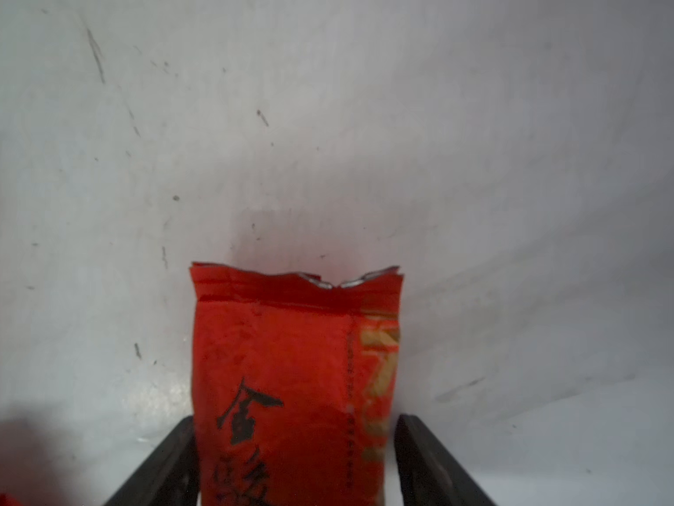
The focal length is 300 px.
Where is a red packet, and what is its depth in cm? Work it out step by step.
Pixel: (310, 394)
Edges: (192, 395), (392, 395)
Size in the image = 392 - 192 = 200 px
Physical size ≈ 5.1 cm
Distance = focal length * physical size / size in the image = 300 * 5.1 / 200 = 7.7 cm
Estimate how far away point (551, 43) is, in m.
0.08
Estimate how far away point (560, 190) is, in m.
0.09
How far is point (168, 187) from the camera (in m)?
0.09
